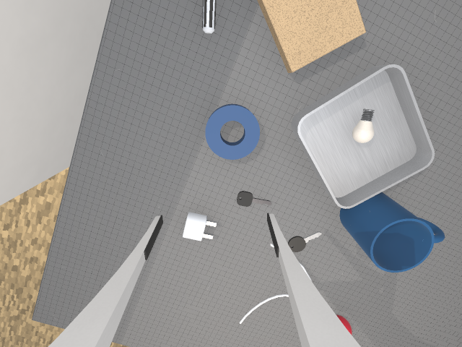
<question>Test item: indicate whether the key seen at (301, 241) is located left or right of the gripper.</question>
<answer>From what I can see, right.</answer>
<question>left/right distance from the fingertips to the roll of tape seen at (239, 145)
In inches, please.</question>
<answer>Roughly 0.9 inches right for the roll of tape.</answer>
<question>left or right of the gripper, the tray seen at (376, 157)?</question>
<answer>right</answer>
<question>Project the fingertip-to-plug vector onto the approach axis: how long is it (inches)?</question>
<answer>I'd say 6.8 inches.</answer>
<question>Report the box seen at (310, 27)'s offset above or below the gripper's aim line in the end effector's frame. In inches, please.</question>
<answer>Go 5.3 inches up.</answer>
